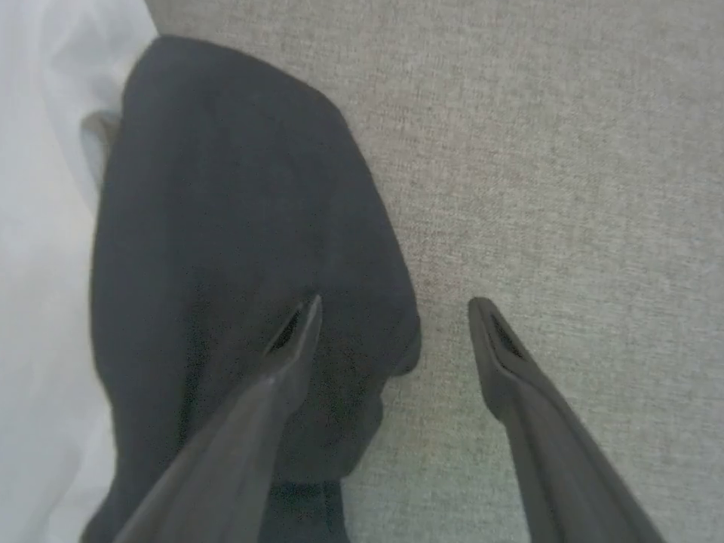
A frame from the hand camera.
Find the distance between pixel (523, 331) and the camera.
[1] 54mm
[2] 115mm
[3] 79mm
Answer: [2]
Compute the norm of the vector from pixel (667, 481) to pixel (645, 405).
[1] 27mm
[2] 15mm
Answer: [1]
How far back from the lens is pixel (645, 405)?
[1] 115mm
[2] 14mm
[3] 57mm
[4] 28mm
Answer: [1]
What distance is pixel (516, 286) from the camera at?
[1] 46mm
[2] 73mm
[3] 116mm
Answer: [3]
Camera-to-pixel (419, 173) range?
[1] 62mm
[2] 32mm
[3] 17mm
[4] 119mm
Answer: [4]
